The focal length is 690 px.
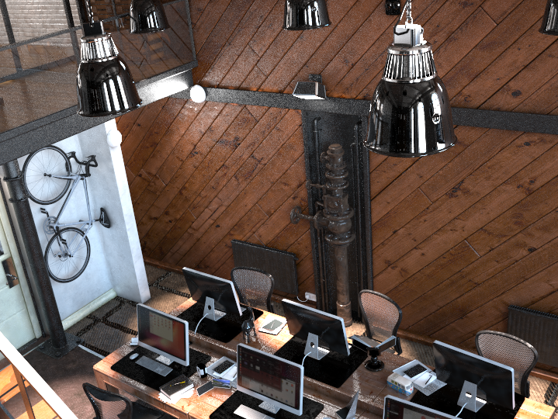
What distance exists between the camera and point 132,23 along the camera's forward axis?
722 centimetres

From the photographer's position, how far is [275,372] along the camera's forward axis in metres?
6.05

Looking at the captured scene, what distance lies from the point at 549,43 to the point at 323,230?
3.39m

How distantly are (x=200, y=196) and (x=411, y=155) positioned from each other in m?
6.35

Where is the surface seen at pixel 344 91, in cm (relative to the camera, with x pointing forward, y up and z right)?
(747, 127, 70)

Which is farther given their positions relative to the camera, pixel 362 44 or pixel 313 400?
pixel 362 44

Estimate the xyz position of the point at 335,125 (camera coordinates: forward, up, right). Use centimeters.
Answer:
(797, 96, 65)

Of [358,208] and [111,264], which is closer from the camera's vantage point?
[358,208]

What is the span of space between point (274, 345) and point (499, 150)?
9.74 feet

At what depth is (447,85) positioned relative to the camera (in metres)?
6.81

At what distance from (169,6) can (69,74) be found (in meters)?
1.65

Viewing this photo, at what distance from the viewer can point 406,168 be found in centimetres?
744

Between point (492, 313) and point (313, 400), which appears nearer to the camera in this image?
point (313, 400)

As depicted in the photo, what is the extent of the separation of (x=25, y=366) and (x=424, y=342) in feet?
17.0

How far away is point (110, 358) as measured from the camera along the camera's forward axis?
23.5 feet

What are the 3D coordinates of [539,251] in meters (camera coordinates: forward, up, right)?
(6.95, -0.42, 2.59)

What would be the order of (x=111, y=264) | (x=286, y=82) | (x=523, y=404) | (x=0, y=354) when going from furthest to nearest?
(x=111, y=264) > (x=286, y=82) > (x=523, y=404) > (x=0, y=354)

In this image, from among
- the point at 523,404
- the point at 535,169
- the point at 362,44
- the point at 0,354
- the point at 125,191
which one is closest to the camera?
the point at 0,354

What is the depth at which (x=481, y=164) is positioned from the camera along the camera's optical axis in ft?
22.8

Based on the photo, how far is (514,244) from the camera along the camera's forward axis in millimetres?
7069

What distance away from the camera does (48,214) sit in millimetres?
8471

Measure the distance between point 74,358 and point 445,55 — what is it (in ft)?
18.4

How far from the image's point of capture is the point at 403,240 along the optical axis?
7.81m
